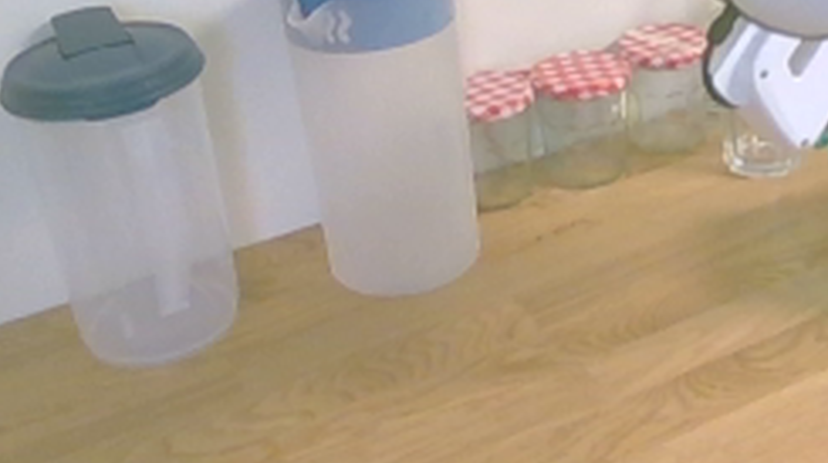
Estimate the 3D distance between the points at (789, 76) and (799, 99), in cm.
1.7
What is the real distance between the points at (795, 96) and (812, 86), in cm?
1.3
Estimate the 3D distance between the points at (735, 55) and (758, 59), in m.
0.013
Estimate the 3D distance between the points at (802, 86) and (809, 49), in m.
0.021
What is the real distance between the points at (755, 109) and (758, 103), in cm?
0.8
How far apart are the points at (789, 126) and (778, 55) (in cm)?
4.3
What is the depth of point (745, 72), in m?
0.703
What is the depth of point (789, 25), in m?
0.561
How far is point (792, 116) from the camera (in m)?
0.728
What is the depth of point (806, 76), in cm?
72.6
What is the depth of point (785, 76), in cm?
71.8
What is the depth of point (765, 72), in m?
0.708
